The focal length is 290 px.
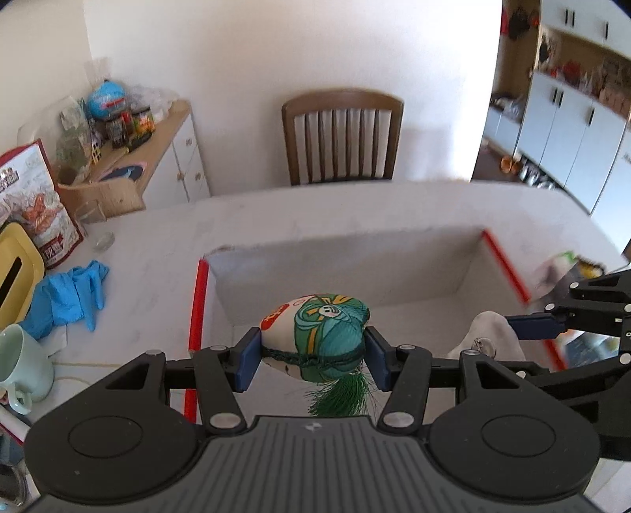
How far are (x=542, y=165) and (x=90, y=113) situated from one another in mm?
2959

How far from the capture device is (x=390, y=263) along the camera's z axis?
284 mm

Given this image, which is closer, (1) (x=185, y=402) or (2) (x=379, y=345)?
(2) (x=379, y=345)

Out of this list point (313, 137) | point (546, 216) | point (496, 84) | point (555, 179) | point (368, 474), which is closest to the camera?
point (368, 474)

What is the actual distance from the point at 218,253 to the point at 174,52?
37.50 inches

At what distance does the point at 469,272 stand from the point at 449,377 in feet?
0.817

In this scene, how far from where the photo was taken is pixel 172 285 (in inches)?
14.31

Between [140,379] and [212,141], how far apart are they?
1.118 m

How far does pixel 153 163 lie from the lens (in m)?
0.584

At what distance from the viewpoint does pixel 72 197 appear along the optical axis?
1.443 feet

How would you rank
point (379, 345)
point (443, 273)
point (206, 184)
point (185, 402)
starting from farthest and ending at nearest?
point (206, 184), point (443, 273), point (185, 402), point (379, 345)

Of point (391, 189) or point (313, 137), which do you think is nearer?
point (391, 189)

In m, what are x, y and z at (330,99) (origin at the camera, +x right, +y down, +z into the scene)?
(0.063, -0.563, 0.912)

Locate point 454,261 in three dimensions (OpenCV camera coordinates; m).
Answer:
(0.151, -0.002, 0.291)

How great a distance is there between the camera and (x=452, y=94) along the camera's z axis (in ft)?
3.334

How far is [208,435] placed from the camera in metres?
0.055

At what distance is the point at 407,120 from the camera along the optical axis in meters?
1.094

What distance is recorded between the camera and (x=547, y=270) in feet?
0.976

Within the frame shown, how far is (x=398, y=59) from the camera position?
2.933 feet

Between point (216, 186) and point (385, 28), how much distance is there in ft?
3.044

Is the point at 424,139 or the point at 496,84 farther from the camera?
the point at 496,84

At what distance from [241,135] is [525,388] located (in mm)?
1152

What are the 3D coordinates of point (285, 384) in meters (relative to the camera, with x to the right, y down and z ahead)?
(-0.027, 0.119, 0.272)
